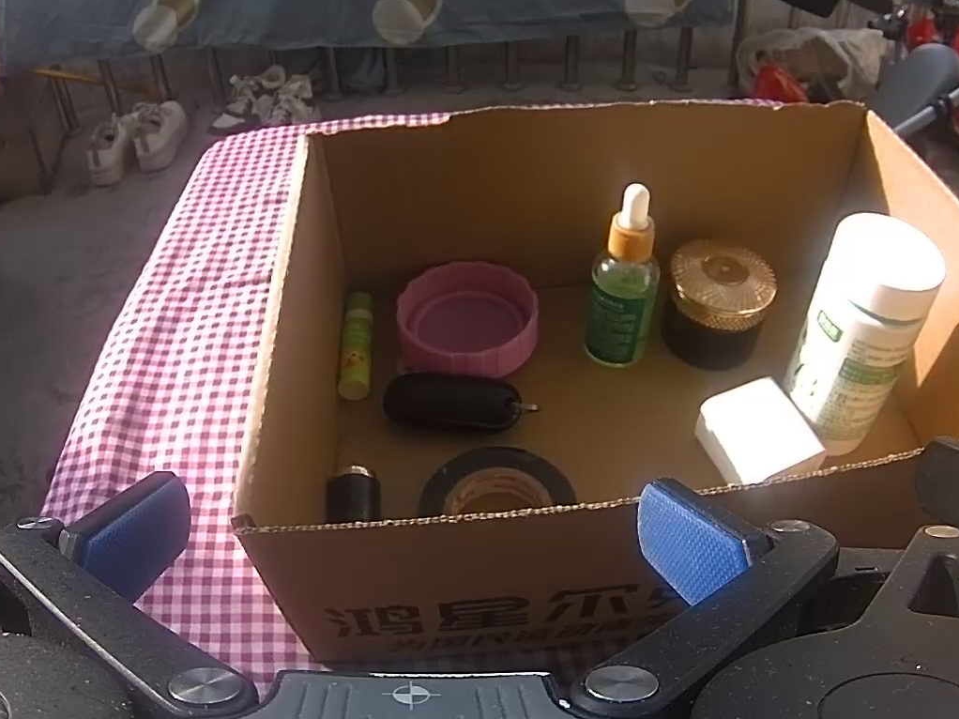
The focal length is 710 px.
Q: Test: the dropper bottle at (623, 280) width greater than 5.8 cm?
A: no
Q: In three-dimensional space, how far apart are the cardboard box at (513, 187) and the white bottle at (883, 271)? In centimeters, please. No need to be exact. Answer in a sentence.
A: I'd say 18 cm.
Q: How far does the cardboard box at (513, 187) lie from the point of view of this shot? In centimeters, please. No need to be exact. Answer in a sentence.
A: I'd estimate 33 cm.
